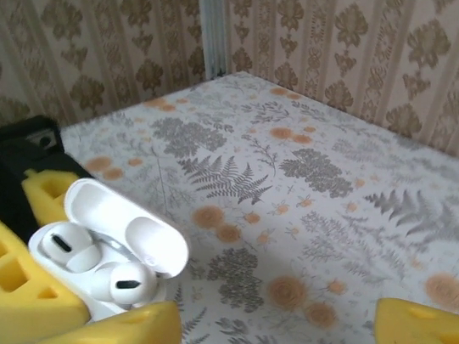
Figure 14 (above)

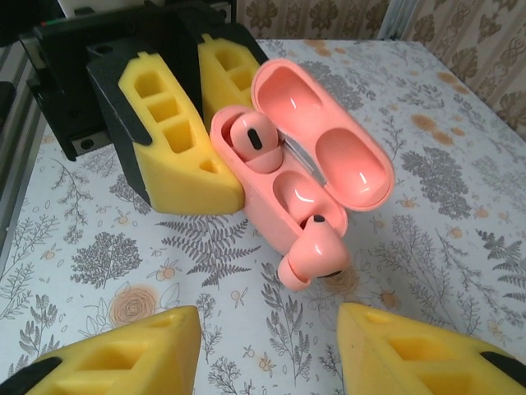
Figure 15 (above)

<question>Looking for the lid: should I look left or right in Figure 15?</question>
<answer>right</answer>
